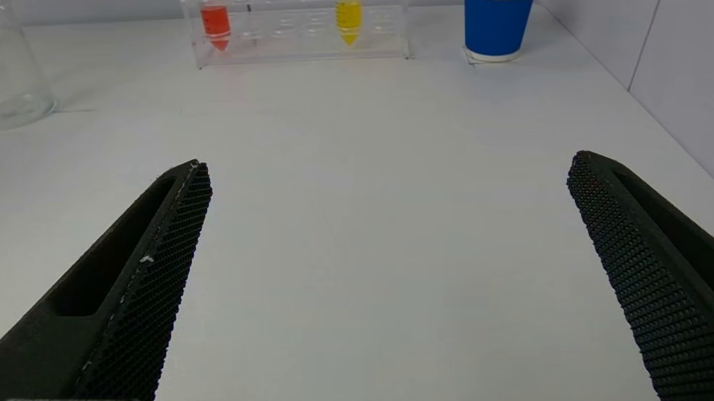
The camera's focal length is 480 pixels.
closest between point column 496, row 208 and point column 135, row 124: point column 496, row 208
point column 219, row 381 distance from viewpoint: 9.2 inches
sensor-to-table at pixel column 349, row 214 distance: 12.8 inches
point column 602, row 180 camera depth: 4.1 inches
point column 529, row 252 depth: 11.4 inches
Euclidean distance point column 496, row 208 to the table at pixel column 349, row 214: 3.9 inches
point column 192, row 12 camera distance: 20.2 inches
depth at point column 8, row 258: 12.0 inches
